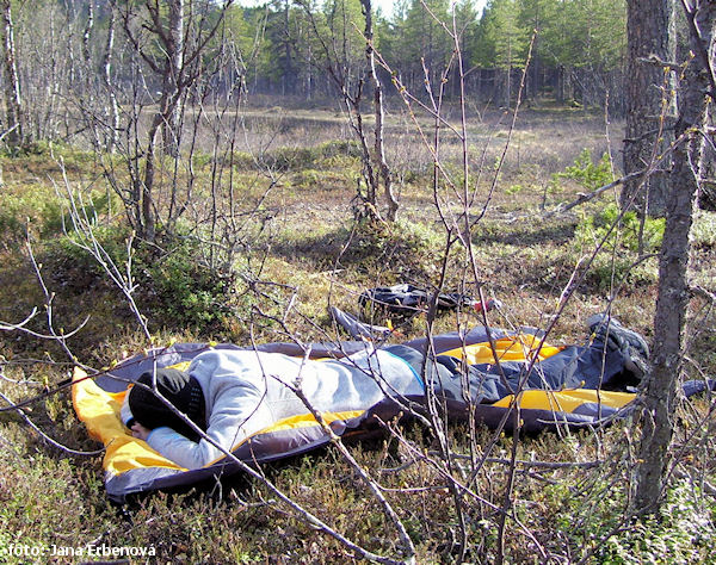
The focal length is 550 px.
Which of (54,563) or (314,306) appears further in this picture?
(314,306)

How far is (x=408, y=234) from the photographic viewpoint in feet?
23.9

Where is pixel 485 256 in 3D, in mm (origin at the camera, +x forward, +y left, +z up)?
(7535, -1736, 350)

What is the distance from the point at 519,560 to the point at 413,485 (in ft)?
2.39

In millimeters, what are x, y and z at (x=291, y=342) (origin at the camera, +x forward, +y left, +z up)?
(4668, 560, -510)

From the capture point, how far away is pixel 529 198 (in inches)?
504

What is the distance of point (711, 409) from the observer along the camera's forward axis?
198 cm

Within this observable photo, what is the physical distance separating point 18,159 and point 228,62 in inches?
410

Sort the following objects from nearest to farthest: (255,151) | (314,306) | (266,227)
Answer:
(314,306), (266,227), (255,151)

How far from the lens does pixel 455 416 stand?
3650 mm

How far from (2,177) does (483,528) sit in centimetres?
1278

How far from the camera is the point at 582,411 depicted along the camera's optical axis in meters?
3.63

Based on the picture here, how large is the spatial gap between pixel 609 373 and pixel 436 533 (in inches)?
87.5

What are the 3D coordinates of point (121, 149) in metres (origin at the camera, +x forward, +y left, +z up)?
(5.67, 2.43, 1.37)

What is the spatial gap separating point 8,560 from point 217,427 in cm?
113

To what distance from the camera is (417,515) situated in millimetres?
2672

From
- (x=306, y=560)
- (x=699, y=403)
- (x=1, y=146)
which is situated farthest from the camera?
(x=1, y=146)

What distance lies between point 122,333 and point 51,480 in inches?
87.0

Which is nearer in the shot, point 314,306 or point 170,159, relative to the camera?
point 314,306

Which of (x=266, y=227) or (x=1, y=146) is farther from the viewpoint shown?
(x=1, y=146)

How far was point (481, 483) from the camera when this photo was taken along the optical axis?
2.78m

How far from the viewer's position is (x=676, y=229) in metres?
2.05

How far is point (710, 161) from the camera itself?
8609mm
